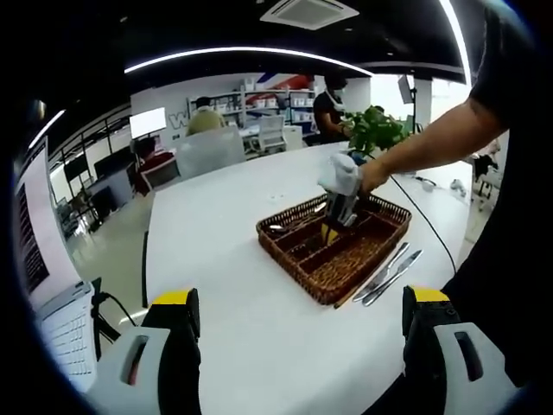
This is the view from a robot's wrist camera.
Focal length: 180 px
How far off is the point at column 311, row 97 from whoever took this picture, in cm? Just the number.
494.9
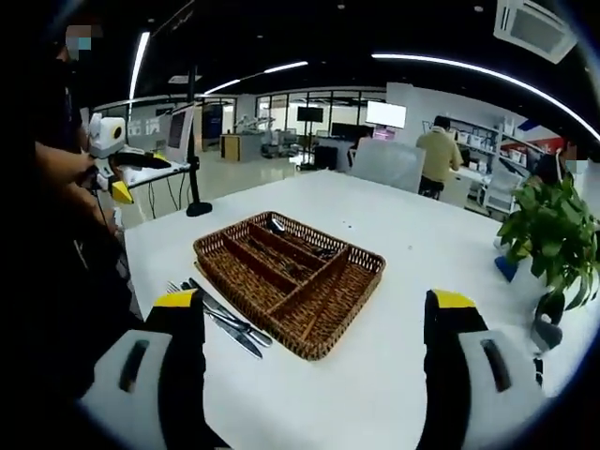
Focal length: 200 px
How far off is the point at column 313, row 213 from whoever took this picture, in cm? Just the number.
69.9
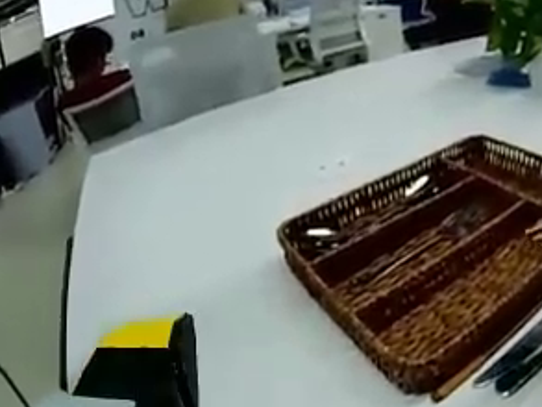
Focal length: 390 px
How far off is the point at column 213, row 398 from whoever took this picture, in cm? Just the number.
33.7
